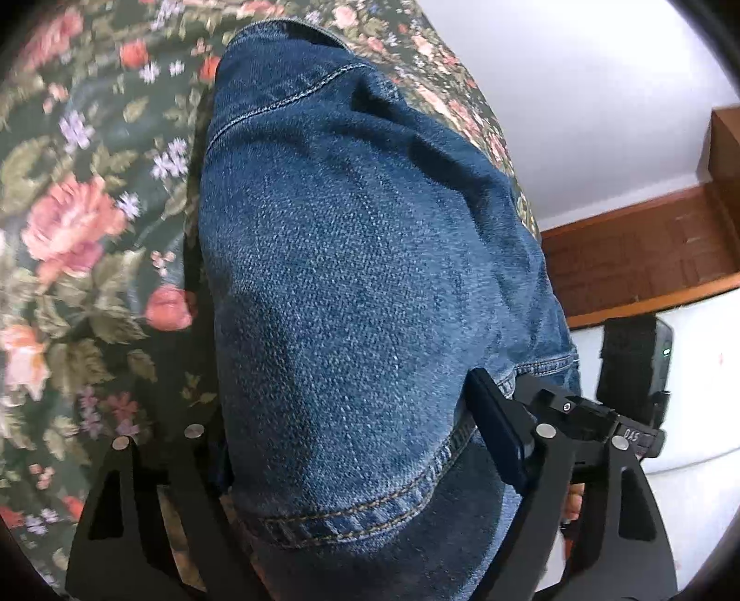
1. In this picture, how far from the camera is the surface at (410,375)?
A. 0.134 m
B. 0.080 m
B
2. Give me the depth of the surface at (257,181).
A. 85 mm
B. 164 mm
A
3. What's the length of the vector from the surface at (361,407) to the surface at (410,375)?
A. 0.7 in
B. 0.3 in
A
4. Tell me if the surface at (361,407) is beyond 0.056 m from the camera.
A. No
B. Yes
B
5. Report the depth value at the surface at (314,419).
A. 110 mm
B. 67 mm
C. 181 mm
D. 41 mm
B
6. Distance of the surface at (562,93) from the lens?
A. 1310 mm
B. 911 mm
B
